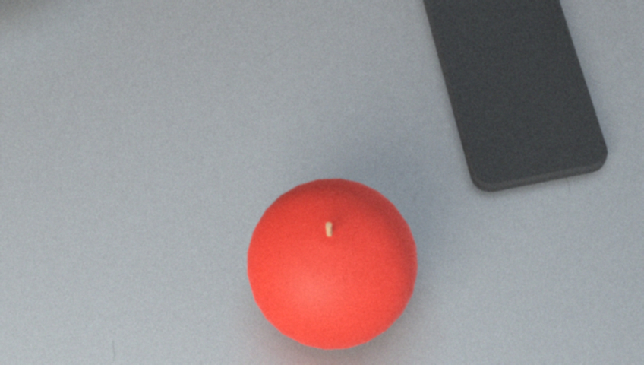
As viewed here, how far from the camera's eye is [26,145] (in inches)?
25.63

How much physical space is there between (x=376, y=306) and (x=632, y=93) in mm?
196

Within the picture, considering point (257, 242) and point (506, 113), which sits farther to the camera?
point (506, 113)

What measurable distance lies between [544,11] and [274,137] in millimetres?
157

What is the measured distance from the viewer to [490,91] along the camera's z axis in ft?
2.112

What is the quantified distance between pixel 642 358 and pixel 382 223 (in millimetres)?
145

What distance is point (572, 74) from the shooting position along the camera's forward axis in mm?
646

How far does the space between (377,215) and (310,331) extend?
5.9 cm

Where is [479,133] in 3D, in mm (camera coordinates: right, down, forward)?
(79, -25, 634)

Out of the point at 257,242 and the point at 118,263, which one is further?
the point at 118,263

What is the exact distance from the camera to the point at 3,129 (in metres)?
0.655

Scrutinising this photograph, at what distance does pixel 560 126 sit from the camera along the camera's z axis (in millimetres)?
634

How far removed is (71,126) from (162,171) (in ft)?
0.184

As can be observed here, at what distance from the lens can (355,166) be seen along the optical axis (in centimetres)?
63.8

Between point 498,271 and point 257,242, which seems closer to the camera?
point 257,242

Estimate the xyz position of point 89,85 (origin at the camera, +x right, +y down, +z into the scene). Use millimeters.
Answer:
(-123, -51, 664)

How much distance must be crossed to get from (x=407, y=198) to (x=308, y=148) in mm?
57

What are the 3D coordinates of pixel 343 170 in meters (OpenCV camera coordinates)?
(0.011, -0.006, 0.638)

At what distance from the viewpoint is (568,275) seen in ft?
2.001

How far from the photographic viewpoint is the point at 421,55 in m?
0.664

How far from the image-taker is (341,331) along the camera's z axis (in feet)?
1.812
